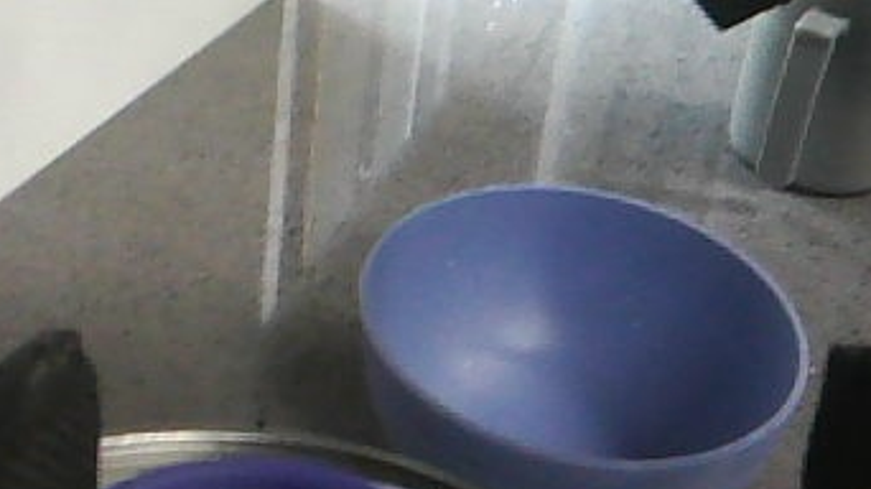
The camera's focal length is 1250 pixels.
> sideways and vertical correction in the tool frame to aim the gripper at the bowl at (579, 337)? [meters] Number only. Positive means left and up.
(-0.047, -0.186)
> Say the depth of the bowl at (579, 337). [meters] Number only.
0.468
